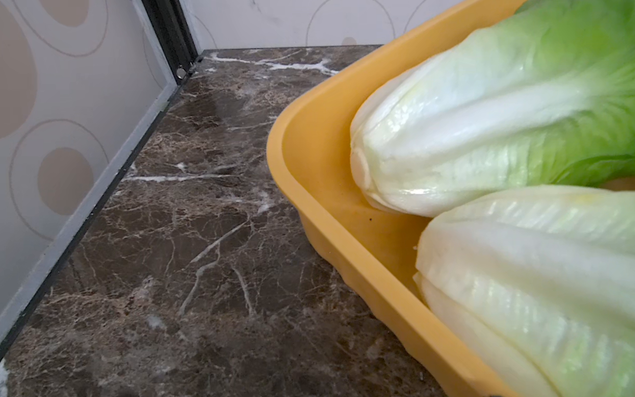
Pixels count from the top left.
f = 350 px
Please tell me the depth of point (x=243, y=239) as seen from the camera.
A) 0.47 meters
B) 0.96 meters
C) 1.94 meters
D) 0.23 meters
D
Please tell me the depth of point (x=262, y=67) as seen from the camera.
A) 0.37 meters
B) 0.76 meters
A
Please tell me the depth of point (x=544, y=374) as seen from the camera.
A) 0.18 meters
B) 0.11 meters
B
Please tell me the depth of point (x=497, y=50) as seen from the camera.
A) 0.05 meters
B) 0.17 meters
C) 0.02 meters
D) 0.09 meters
B
Please tell me the depth of point (x=318, y=285) as seen from the camera.
A) 0.20 meters
B) 0.40 meters
C) 0.11 meters
D) 0.05 meters
A
